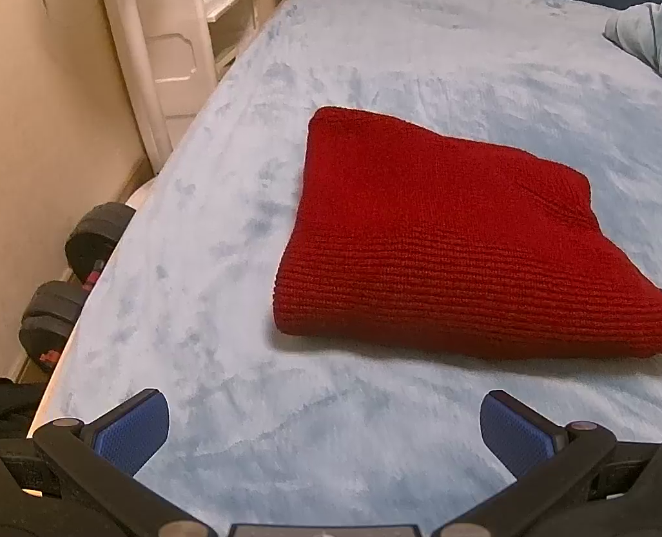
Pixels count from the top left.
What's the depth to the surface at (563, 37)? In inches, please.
36.2
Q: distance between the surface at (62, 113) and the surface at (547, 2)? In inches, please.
50.8
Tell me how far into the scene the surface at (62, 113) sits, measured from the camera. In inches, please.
35.5
